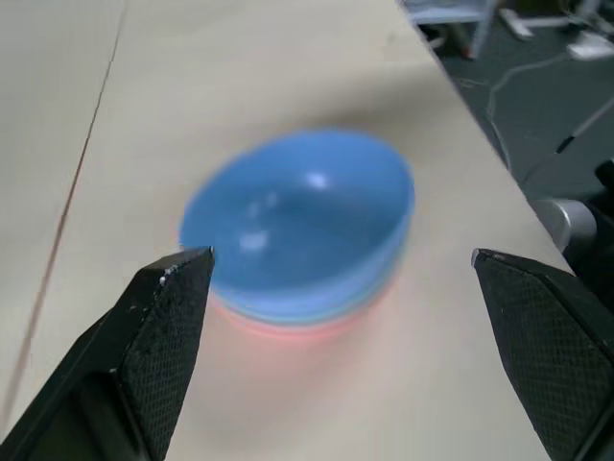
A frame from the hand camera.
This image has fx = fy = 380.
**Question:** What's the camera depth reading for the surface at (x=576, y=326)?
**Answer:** roughly 64 mm

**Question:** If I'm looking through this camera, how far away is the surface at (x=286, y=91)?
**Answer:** roughly 394 mm

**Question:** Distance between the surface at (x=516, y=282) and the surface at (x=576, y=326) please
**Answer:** roughly 19 mm

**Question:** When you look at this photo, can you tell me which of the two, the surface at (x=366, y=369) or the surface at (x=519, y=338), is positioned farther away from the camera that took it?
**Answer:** the surface at (x=366, y=369)

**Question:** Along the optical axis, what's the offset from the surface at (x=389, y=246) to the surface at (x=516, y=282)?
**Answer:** roughly -121 mm

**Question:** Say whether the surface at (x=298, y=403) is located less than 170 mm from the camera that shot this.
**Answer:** no

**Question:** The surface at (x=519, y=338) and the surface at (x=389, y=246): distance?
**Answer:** roughly 123 mm

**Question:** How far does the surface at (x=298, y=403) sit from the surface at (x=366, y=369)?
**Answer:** roughly 44 mm

